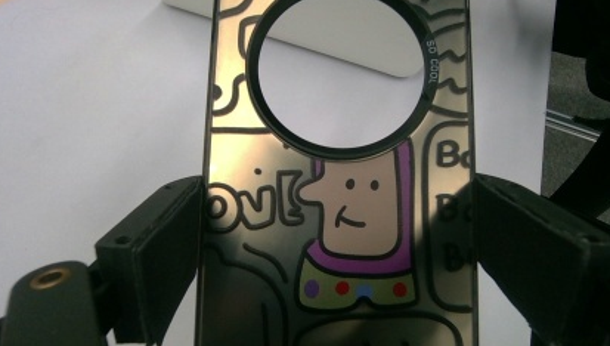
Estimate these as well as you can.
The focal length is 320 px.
- Estimate the distance that separates the surface at x=510, y=336 and the surface at x=290, y=70.
- 24.1 cm.
- Estimate the distance that separates the surface at x=564, y=68 and the surface at x=542, y=30.
- 116.7 cm.
- Estimate the distance that separates the surface at x=454, y=185 and the surface at x=429, y=74.
- 3.1 cm.
- Where along the depth axis is the surface at x=429, y=74, counting from the camera?
- 8.7 cm.
- Which has the lower depth value, the surface at x=542, y=30 or the surface at x=367, y=79?
- The surface at x=367, y=79.
- Depth of the surface at x=564, y=68 from the viewer?
- 119.5 cm.
